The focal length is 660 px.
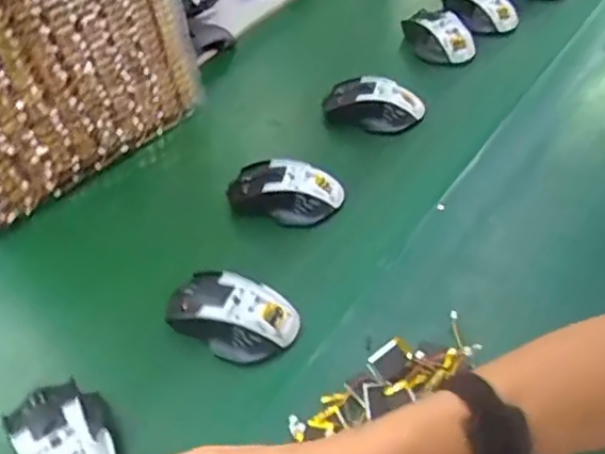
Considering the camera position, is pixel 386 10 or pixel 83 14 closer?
pixel 83 14

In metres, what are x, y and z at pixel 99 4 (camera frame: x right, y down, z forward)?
(-0.203, -0.222, 0.686)

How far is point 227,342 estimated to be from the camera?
557 mm

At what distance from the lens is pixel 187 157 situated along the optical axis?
800 millimetres

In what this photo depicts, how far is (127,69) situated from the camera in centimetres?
74.1

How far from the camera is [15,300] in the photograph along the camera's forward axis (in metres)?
0.690

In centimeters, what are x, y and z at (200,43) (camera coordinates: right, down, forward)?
(-13.6, -24.7, 91.2)

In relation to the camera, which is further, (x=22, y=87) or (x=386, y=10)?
(x=386, y=10)

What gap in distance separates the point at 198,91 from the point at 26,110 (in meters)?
0.229

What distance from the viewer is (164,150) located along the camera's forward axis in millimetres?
795

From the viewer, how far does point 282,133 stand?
805mm

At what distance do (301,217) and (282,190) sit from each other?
0.113ft

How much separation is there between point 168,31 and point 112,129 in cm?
12.9

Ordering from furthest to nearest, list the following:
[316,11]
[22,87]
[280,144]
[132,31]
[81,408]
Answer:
[316,11]
[280,144]
[132,31]
[22,87]
[81,408]

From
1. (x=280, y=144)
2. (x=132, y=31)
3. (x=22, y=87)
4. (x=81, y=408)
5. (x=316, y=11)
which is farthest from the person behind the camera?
(x=316, y=11)

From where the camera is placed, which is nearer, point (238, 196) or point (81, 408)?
point (81, 408)

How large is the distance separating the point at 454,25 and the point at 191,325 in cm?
56.3

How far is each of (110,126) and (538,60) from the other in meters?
0.575

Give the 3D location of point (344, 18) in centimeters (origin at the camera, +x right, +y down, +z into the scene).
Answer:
(7.0, -34.1, 110.1)

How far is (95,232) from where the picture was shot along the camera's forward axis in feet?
2.411

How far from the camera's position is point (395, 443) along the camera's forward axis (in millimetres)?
338

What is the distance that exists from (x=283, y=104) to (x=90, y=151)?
23.6 centimetres

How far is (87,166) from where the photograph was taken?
75.0 cm
